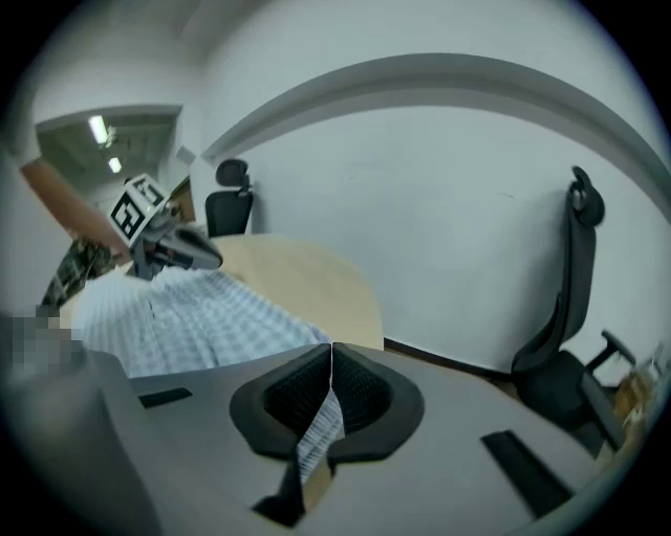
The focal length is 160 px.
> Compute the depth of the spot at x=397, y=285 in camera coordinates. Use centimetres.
78 cm
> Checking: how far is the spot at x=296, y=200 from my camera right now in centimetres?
91 cm
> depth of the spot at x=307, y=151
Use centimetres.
76 cm
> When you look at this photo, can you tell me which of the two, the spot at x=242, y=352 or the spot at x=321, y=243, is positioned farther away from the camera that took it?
the spot at x=321, y=243
